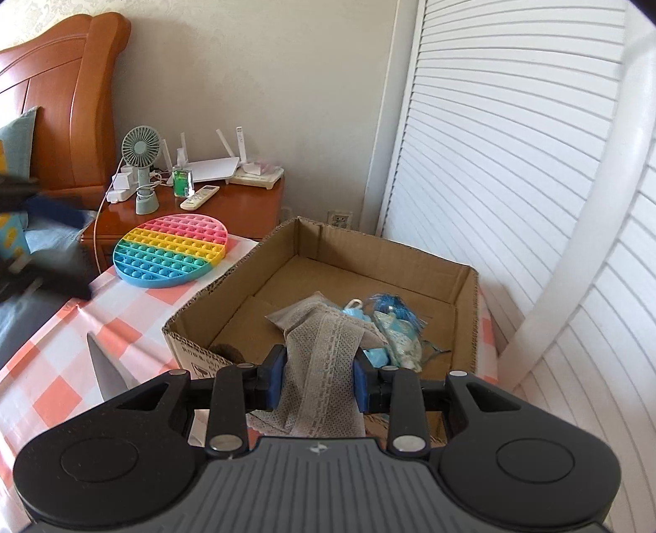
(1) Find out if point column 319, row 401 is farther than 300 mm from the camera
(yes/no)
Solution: No
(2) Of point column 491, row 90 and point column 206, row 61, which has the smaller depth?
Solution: Point column 491, row 90
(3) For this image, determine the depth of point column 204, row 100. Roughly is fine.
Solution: 788 mm
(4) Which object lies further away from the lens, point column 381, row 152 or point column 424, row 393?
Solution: Point column 381, row 152
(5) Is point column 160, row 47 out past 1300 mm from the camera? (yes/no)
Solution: No
